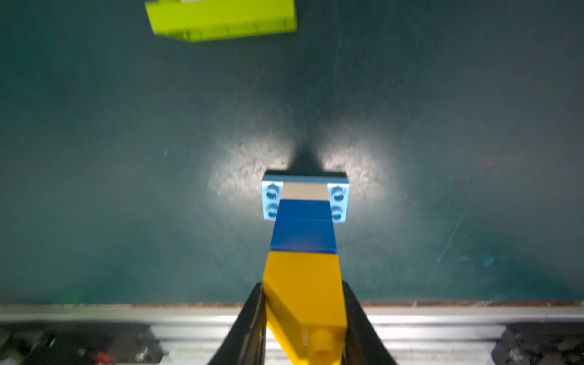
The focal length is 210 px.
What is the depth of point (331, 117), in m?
0.137
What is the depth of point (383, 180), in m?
0.155
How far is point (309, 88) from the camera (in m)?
0.129
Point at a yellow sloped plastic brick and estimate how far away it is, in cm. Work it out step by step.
Position in the image: (303, 284)
Edges: (266, 312), (344, 303)
Size in the image = √((344 − 266)² + (312 − 303)²) = 79 px
Real size ≈ 3.2 cm
Distance = focal length × real size / size in the image = 210 × 3.2 / 79 = 8.5 cm
